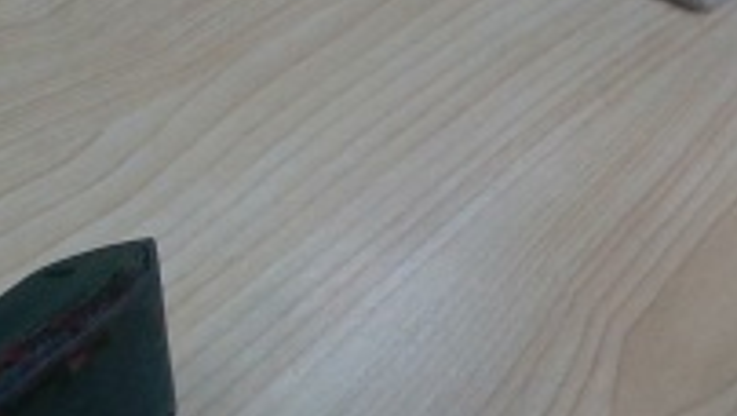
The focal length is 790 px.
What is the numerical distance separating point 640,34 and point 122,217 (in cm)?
14.9

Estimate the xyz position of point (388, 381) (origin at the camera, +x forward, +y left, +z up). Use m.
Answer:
(0.143, -0.004, -0.031)

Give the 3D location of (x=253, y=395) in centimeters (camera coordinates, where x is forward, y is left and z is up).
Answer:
(14.1, 2.0, -3.3)

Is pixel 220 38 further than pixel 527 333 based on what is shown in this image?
Yes

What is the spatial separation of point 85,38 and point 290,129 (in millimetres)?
64

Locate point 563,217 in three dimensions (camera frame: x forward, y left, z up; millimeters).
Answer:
(172, -44, -2)

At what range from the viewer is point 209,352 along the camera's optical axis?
147 mm

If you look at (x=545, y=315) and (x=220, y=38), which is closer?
(x=545, y=315)

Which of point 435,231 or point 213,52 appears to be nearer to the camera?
point 435,231

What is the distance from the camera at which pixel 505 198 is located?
0.578 ft

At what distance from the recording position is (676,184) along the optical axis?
0.180 metres

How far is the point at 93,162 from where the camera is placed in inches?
7.20

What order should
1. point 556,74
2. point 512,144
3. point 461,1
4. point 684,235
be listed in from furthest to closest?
1. point 461,1
2. point 556,74
3. point 512,144
4. point 684,235

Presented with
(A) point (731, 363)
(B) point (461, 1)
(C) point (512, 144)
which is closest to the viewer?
(A) point (731, 363)

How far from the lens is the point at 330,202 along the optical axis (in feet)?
0.573

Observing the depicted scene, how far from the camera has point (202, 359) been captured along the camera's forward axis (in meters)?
0.147

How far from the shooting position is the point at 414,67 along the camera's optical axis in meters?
0.210

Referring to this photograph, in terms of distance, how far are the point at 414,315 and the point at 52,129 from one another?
3.77 inches

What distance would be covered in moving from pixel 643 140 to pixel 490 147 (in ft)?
0.129

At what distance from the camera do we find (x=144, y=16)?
0.224 meters

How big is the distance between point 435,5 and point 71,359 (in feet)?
0.592

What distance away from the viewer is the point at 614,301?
0.510 ft

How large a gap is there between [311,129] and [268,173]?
0.70 inches
